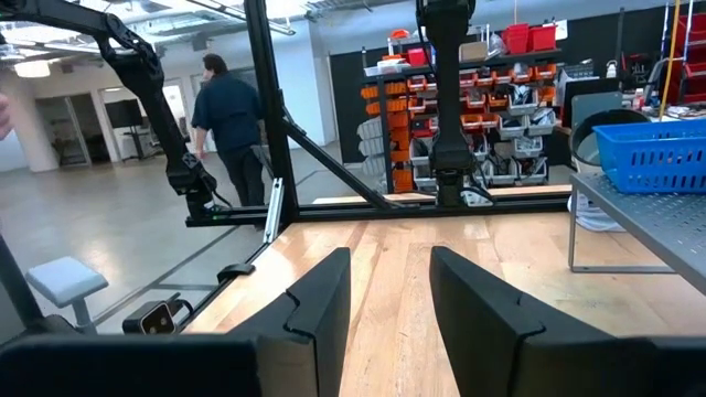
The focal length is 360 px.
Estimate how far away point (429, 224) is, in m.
0.720
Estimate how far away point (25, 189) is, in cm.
447.4
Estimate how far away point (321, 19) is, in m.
4.618
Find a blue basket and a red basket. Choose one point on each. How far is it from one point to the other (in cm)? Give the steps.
Blue basket: at (653, 152), depth ~ 34.6 cm
Red basket: at (515, 34), depth ~ 204.3 cm
Gap across the image ~ 110.9 cm
Depth gap = 204.3 - 34.6 = 169.7 cm
Total distance = sqrt(gap across the image**2 + depth gap**2) = sqrt(110.9**2 + 169.7**2) = 202.7 cm
